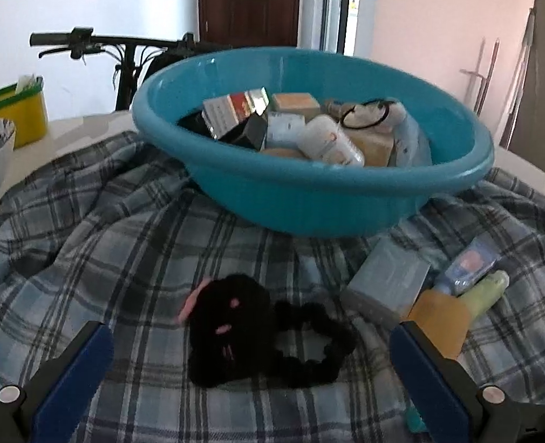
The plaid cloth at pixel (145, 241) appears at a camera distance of 0.229 meters.
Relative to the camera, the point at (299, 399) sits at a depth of 0.170 meters.
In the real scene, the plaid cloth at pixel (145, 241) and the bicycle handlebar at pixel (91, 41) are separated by 0.616 meters, point to point.
